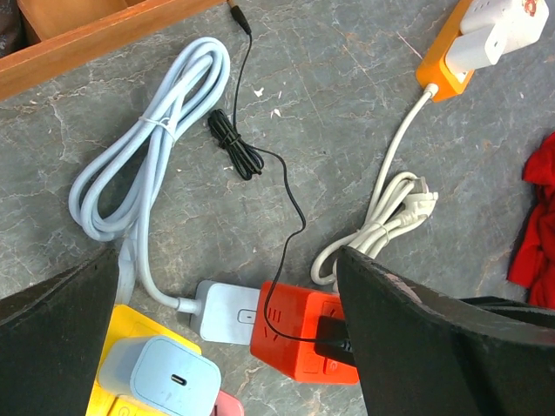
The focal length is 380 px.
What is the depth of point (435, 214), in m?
0.444
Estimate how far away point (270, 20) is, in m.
0.349
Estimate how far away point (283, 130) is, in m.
0.350
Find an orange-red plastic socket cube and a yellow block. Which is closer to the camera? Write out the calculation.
Orange-red plastic socket cube: at (297, 305), depth ≈ 25.5 cm
Yellow block: at (131, 325), depth ≈ 19.8 cm
Compare the depths: 19.8 < 25.5
Closer: yellow block
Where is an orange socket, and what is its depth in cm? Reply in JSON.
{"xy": [433, 72], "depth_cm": 42.1}
